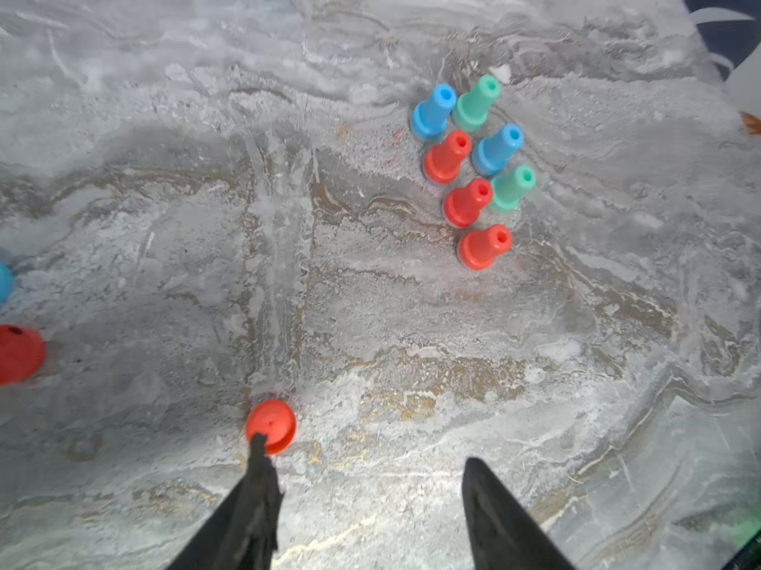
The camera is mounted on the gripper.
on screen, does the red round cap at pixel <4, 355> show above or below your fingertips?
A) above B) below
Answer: A
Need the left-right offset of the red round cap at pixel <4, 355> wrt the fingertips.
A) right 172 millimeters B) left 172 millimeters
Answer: B
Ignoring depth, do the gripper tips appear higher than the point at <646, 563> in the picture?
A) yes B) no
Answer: A
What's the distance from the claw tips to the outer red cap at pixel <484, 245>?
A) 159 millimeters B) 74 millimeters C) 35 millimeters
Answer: A
